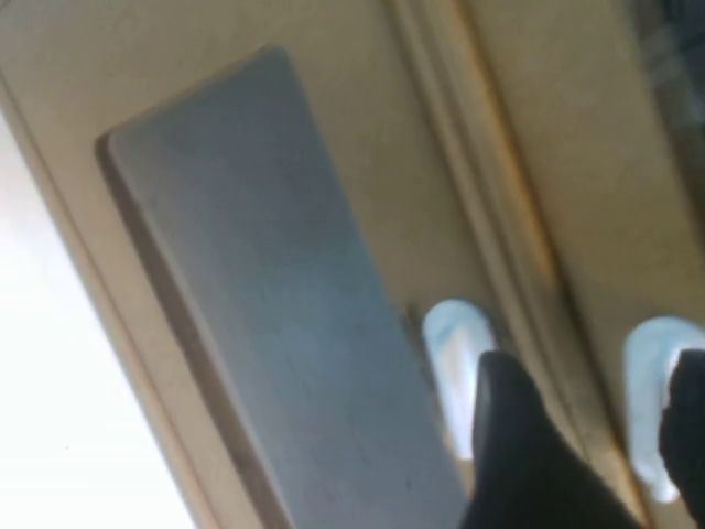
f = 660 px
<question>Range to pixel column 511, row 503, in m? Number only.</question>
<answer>0.056</answer>
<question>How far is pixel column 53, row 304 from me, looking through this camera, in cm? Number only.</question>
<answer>21.7</answer>
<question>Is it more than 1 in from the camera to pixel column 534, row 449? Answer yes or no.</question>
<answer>yes</answer>
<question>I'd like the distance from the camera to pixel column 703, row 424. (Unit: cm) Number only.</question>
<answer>10.5</answer>
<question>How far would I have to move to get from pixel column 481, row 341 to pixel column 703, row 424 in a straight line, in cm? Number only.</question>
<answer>4.3</answer>
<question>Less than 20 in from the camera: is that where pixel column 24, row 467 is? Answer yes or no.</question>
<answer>yes</answer>
